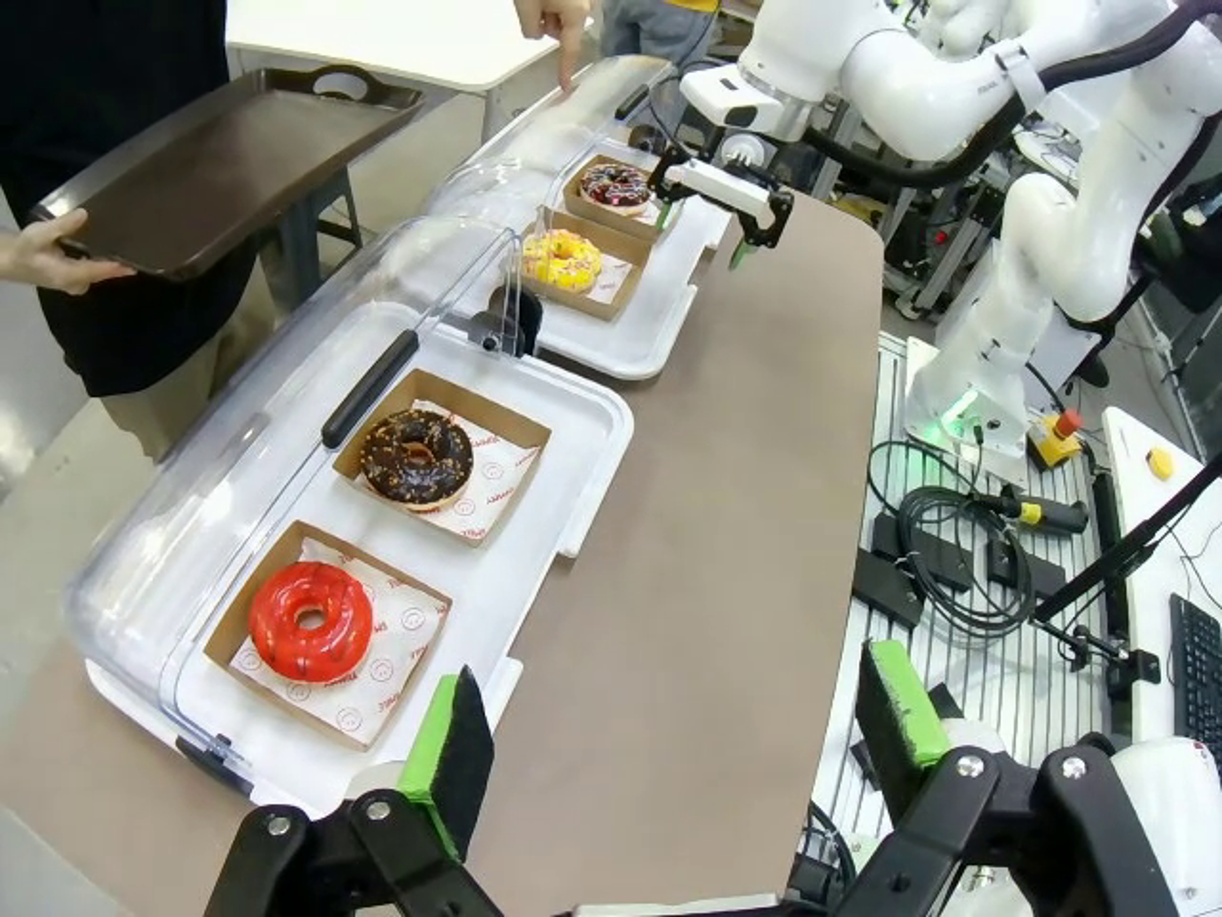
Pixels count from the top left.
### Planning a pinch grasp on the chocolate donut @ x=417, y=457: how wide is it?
~9.3 cm

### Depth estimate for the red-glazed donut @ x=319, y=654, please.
~43.8 cm

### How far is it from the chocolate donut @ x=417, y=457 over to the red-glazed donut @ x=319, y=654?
~18.6 cm

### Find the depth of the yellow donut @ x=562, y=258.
~75.2 cm

